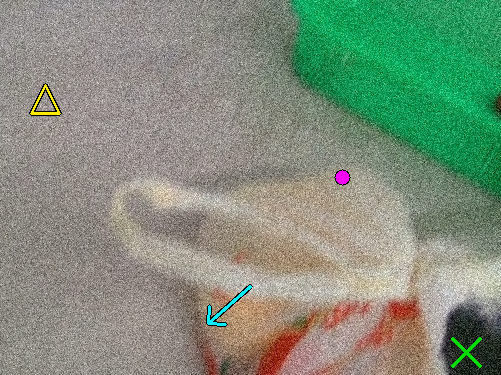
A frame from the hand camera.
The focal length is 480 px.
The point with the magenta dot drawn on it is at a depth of 35.1 centimetres.
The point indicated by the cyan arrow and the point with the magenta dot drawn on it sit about 13.9 centimetres from each other.
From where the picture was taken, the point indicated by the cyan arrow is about 32.7 centimetres away.
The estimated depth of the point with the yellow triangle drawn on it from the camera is 42.7 centimetres.
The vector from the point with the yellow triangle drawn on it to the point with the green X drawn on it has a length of 42.1 centimetres.
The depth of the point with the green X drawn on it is 9.2 centimetres.
